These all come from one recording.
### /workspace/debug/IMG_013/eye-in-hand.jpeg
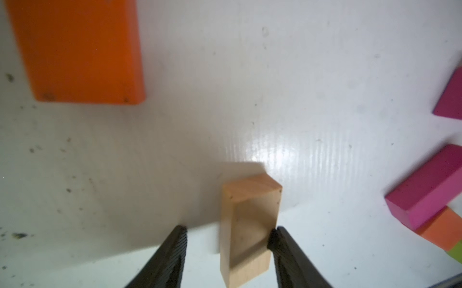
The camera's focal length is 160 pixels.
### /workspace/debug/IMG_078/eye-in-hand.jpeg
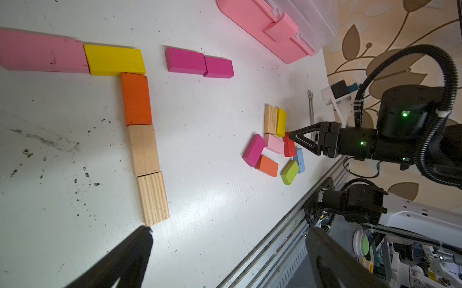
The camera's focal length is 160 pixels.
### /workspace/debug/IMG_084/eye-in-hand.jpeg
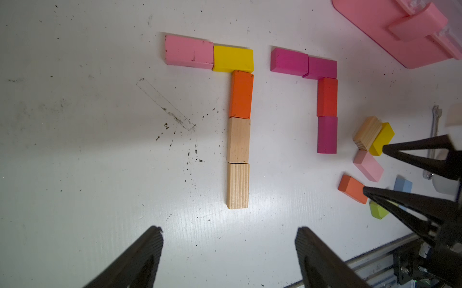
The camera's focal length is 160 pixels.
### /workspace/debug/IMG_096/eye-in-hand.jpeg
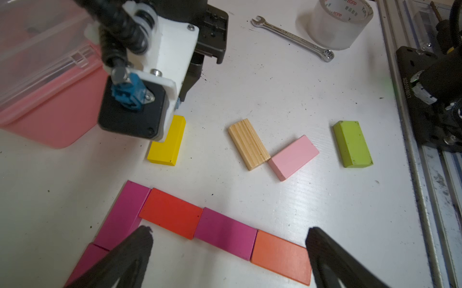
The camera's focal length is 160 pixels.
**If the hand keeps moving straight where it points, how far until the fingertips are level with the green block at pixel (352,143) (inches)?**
5.0

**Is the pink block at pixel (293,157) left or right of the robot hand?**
right

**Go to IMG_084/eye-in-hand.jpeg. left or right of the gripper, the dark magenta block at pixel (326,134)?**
right

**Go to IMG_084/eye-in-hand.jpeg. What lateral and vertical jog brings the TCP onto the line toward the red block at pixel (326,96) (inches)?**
right: 6.4 / up: 1.2

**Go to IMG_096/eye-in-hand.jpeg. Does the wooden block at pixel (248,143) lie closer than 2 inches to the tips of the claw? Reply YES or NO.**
NO.

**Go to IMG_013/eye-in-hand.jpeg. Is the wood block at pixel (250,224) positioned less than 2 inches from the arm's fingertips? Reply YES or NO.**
YES.

